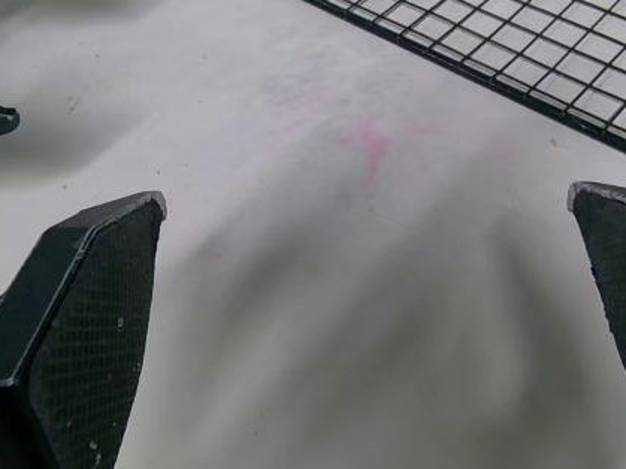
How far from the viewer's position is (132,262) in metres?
0.088

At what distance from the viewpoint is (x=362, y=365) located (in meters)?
0.138

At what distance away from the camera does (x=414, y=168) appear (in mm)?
167

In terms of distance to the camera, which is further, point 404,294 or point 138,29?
point 138,29

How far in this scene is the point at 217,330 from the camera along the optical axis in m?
0.146

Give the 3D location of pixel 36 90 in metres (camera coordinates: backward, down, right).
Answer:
(-0.206, -0.052, -0.099)

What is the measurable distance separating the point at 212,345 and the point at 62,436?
7.9cm

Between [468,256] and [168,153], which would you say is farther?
[168,153]

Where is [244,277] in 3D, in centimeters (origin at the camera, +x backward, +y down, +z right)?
(-15.4, 1.1, -1.8)

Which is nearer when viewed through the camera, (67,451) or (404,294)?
(67,451)

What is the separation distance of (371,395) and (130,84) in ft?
0.446

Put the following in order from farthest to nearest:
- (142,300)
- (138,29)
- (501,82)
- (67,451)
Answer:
(138,29), (501,82), (142,300), (67,451)

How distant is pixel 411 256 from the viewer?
5.97 inches

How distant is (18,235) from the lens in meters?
0.171

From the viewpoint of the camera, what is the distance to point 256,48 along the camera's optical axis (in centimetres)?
20.6

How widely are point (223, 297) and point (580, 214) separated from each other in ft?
0.287

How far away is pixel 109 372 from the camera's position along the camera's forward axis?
0.259 ft

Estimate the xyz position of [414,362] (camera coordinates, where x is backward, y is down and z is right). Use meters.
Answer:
(-0.136, 0.029, 0.023)

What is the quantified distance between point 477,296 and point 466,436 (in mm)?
33

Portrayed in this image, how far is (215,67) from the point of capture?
0.203 metres

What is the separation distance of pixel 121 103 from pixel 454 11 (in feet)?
0.396

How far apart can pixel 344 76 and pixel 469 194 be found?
0.203 ft

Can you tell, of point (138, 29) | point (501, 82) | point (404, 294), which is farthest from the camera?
point (138, 29)
